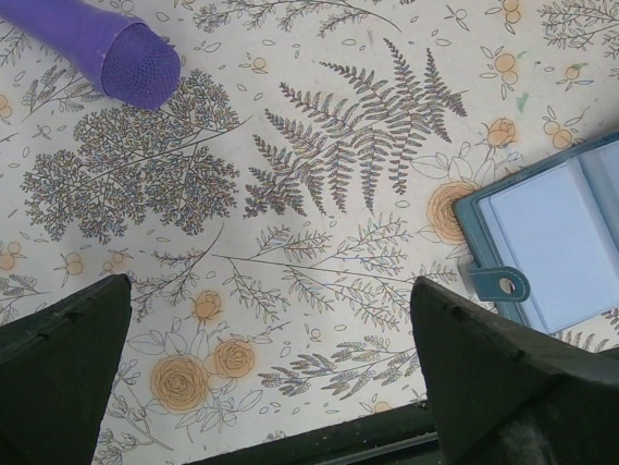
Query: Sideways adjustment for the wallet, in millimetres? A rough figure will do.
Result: About 203 mm to the right, I think.
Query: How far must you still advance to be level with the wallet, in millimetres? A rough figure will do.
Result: 102 mm from the fingertips.
